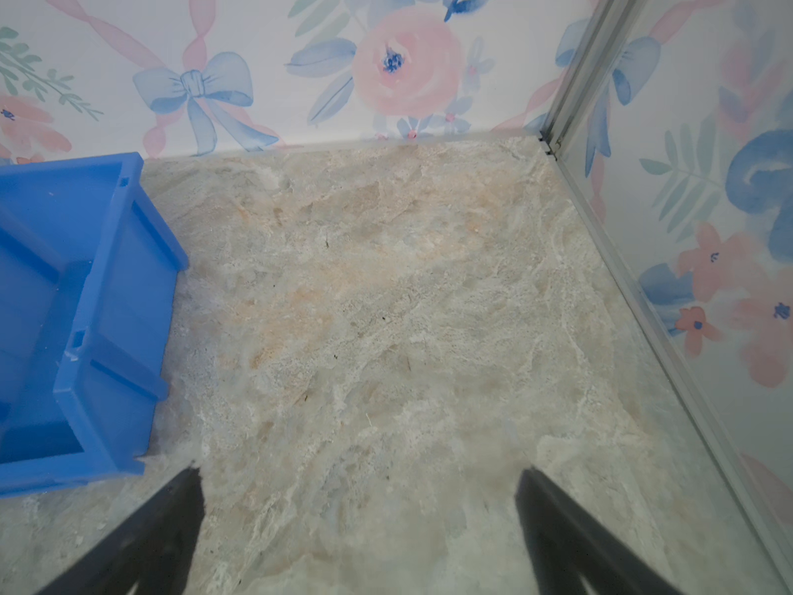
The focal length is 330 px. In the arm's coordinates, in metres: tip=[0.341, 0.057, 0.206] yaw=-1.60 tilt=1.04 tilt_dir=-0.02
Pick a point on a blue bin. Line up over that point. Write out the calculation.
Blue bin: at (47, 255)
Going straight down, the gripper lands at: (367, 508)
Error right in the picture: about -0.335 m
Error up in the picture: about 0.218 m
Picture right, in the arm's axes = (cos(yaw), sin(yaw)) = (cos(-1.60), sin(-1.60)) = (-0.029, -1.000)
Picture up, in the arm's axes = (-sin(yaw), cos(yaw)) = (1.000, -0.029)
Move = error right * picture right + error up * picture up = -0.335 * (-0.029, -1.000) + 0.218 * (1.000, -0.029) = (0.228, 0.329) m
Goal = tip + move = (0.341, 0.057) + (0.228, 0.329) = (0.569, 0.386) m
Length of the move = sqrt(0.228^2 + 0.329^2) = 0.400 m
Lined up to begin with (within 0.02 m)? 0.400 >= 0.02, so no
